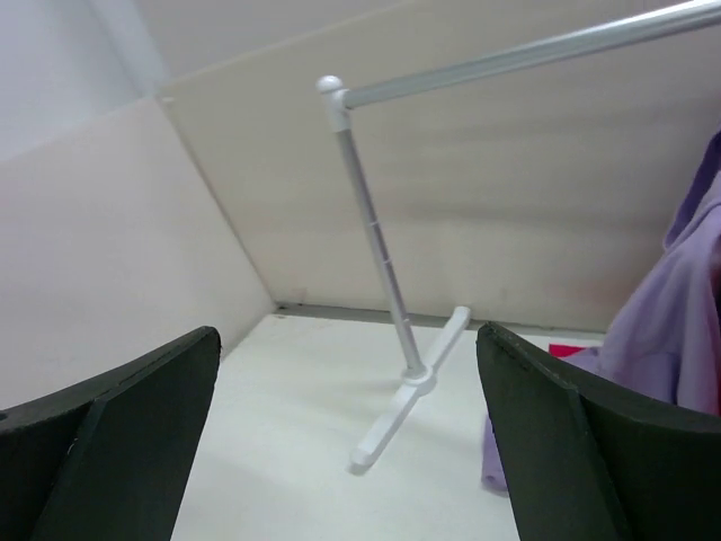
Is the separation between the point at (544, 17) and the camera under 100 cm?
yes
Which sits further from the lens, the point at (446, 165) or the point at (94, 284)?
the point at (94, 284)
The point at (279, 409) — depth?
83.5 cm
What's the distance from my viewpoint to the point at (446, 120)?
68.5 cm
How much more distant from the viewpoint is the point at (136, 185) than the point at (23, 229)?
15.1 cm
Not the pixel distance, the real one: how far is the point at (94, 284) from the point at (544, 17)?
86.3 cm
